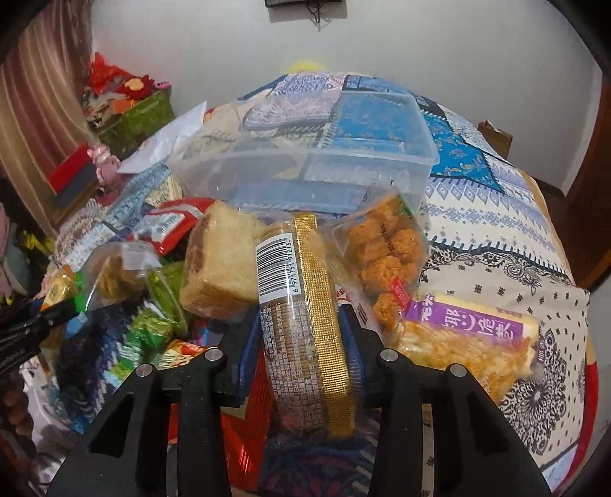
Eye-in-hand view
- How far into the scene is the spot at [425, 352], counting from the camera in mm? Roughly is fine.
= 106
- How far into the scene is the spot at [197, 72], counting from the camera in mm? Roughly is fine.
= 1098
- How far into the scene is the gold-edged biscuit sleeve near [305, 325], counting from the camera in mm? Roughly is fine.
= 92
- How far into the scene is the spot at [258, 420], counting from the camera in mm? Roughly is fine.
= 93
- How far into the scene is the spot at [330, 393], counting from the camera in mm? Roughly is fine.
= 80
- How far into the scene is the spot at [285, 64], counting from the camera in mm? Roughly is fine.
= 1029
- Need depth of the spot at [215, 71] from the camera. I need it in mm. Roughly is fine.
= 1097
